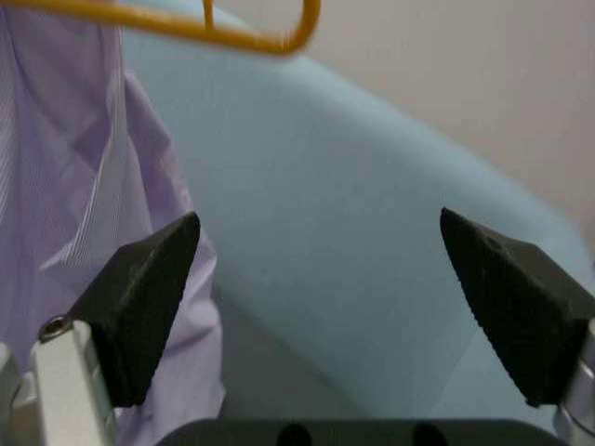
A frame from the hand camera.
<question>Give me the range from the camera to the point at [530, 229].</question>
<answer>423 mm</answer>
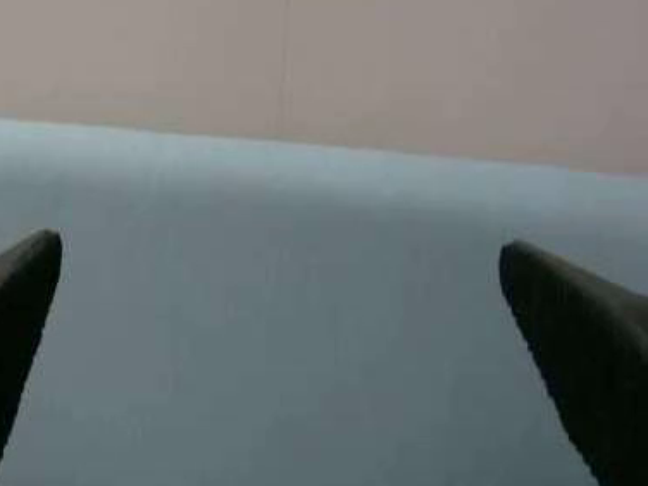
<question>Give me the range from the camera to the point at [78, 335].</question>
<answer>308 mm</answer>
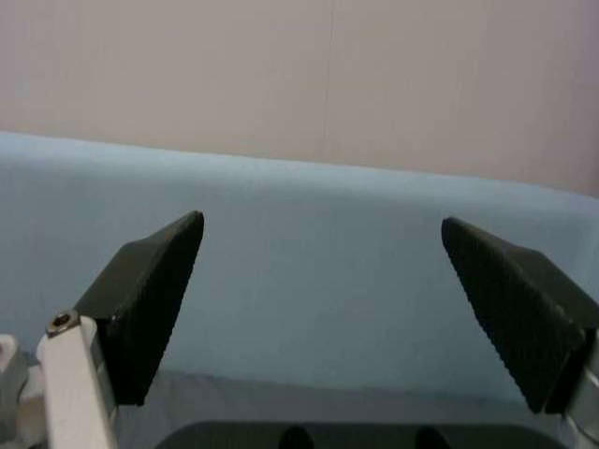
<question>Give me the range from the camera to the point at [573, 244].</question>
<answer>313 mm</answer>
